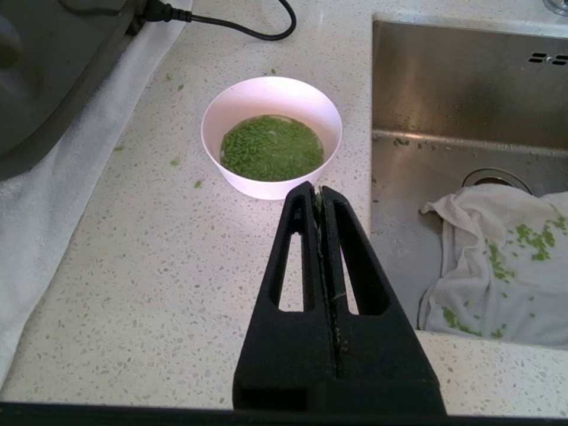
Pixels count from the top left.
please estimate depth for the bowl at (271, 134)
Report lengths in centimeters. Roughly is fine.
34cm
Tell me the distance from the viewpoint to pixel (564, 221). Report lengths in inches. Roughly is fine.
20in
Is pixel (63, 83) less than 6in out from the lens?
no
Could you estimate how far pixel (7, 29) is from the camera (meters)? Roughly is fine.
0.22m
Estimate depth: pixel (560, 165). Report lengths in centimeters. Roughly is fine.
56cm
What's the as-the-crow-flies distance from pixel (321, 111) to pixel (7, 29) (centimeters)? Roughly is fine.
22cm
